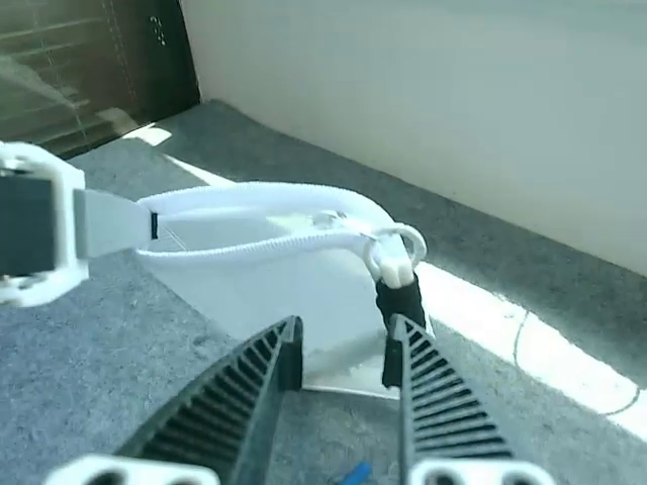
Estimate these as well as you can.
Point 421,161 has a depth from the camera of 21.4 inches.
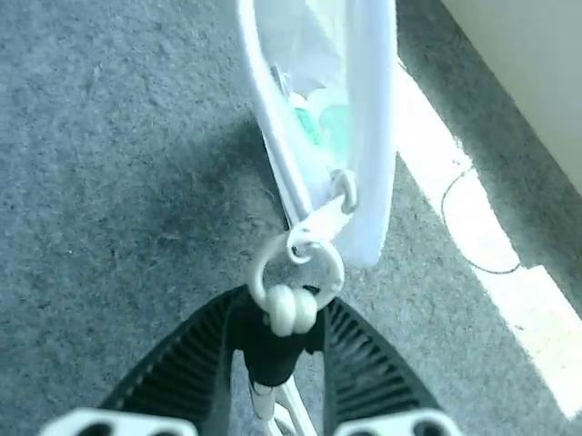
Point 125,247 has a depth from the camera of 10.2 inches.
